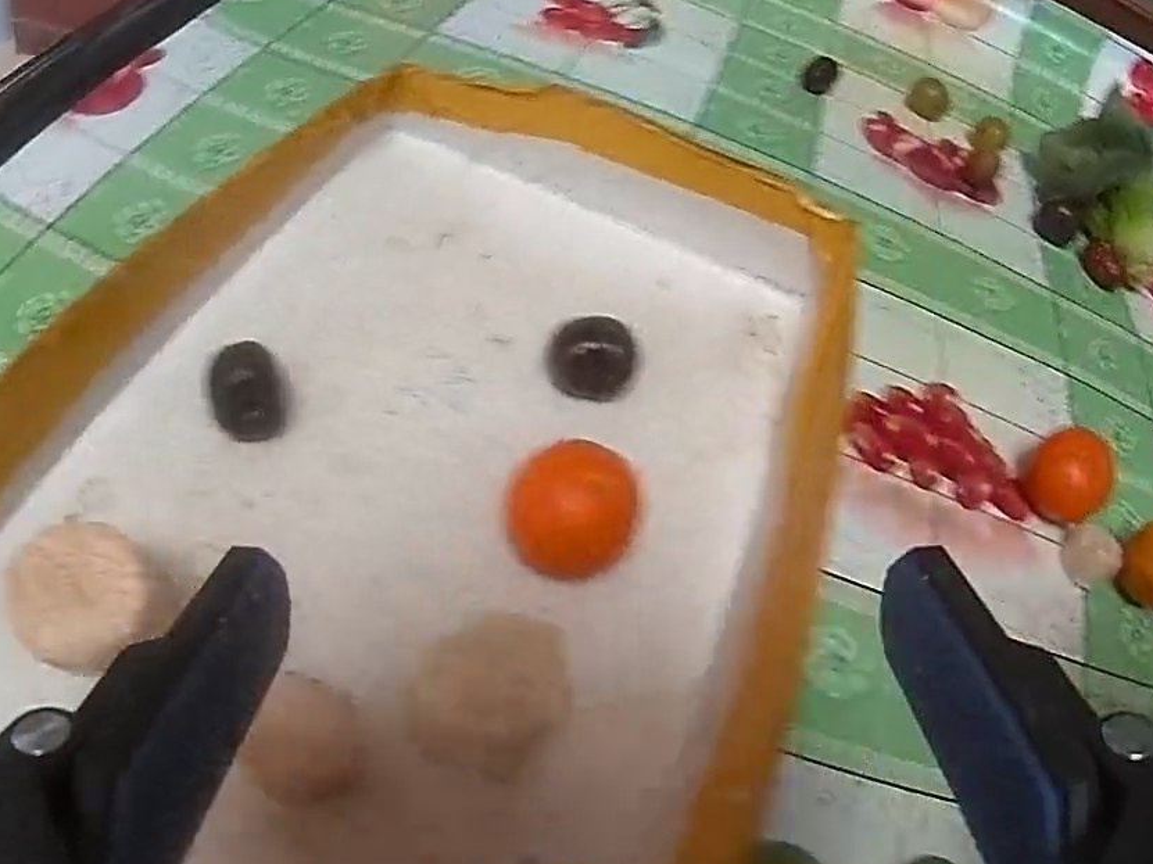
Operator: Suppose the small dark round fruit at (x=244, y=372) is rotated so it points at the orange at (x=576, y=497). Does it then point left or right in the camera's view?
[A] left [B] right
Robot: B
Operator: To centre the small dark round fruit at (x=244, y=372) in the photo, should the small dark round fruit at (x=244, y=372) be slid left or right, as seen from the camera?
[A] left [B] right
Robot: B
